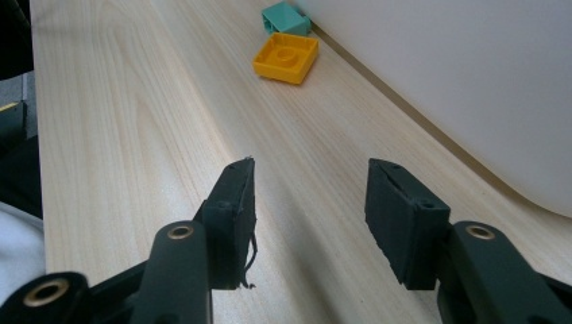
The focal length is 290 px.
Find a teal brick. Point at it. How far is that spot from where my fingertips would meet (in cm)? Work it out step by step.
Where the fingertips would meet: at (308, 178), depth ≈ 11.2 cm
Teal brick: at (286, 18), depth ≈ 19.8 cm
Forward = object depth - fingertip depth = 19.8 - 11.2 = 8.6 cm
Right of the fingertips ≈ -0.8 cm
Down from the fingertips ≈ -10.4 cm
Distance = √(forward² + right² + down²) = √(8.6² + (-0.8)² + (-10.4)²) = 13.5 cm
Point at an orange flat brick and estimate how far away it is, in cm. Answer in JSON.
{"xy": [286, 57], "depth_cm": 18.8}
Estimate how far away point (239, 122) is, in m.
0.173
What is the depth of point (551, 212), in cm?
12.3
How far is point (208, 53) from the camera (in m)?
0.212
